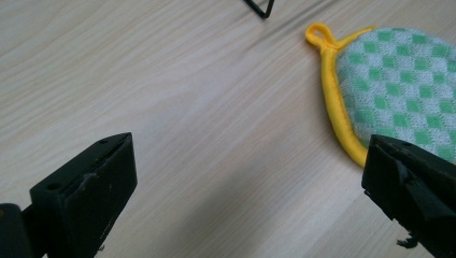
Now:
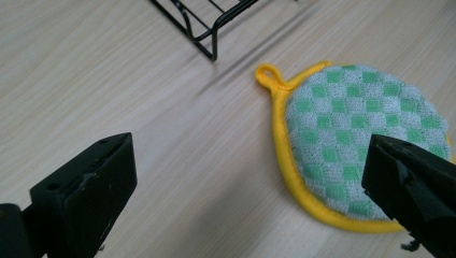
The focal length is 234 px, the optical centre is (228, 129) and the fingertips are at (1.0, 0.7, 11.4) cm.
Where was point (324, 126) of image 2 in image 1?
[375, 77]
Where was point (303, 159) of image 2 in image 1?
[355, 104]
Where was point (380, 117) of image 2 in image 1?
[427, 75]
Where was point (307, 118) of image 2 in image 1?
[360, 69]
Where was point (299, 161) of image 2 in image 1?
[351, 107]
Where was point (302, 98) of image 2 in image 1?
[355, 52]
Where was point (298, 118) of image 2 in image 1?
[351, 69]
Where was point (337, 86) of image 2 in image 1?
[387, 44]
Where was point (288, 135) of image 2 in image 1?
[339, 85]
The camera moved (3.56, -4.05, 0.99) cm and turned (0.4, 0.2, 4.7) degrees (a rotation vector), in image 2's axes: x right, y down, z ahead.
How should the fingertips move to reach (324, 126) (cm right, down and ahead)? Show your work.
Match in image 1: (375, 77)
Lens distortion: small
With the camera's turn undone = (375, 77) rotated by (-0.4, -0.2, -4.7) degrees = (369, 67)
Disparity in y = 67 - 126 = -59 px
Pixels from centre = 67 - 129 = -62 px
Depth = (focal length * move down - pixels from centre * move ahead) / disparity = (234 * (-4.05) - (-62) * 0.99) / (-59) = (-947.7 - (-61.38)) / (-59) = -886.32 / (-59) = 15.0 cm
Right of the camera = (x - centre x) * depth / focal length = (324 - 228) * 15.0 / 234 = 6.2 cm
Down from the camera = (y - centre y) * depth / focal length = (126 - 129) * 15.0 / 234 = -0.2 cm
From the fingertips = (right, down, depth) - fingertips = (6.2, -0.2, 15.0) - (1.0, 0.7, 11.4) = (5.2, -0.9, 3.6) cm
If I closed now, would that point be between the fingertips? no
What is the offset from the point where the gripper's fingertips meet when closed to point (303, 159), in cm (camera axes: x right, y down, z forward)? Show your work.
Match in image 1: (355, 104)
Lens distortion: small
With the camera's turn undone = (355, 104) rotated by (-0.4, -0.2, -4.7) degrees = (351, 95)
Disparity in y = 95 - 159 = -64 px
Pixels from centre = 95 - 129 = -34 px
Depth = (focal length * move down - pixels from centre * move ahead) / disparity = (234 * (-4.05) - (-34) * 0.99) / (-64) = (-947.7 - (-33.66)) / (-64) = -914.04 / (-64) = 14.3 cm
Right of the camera = (x - centre x) * depth / focal length = (303 - 228) * 14.3 / 234 = 4.6 cm
Down from the camera = (y - centre y) * depth / focal length = (159 - 129) * 14.3 / 234 = 1.8 cm
From the fingertips = (right, down, depth) - fingertips = (4.6, 1.8, 14.3) - (1.0, 0.7, 11.4) = (3.6, 1.1, 2.9) cm
If I closed now, would that point be between the fingertips? no
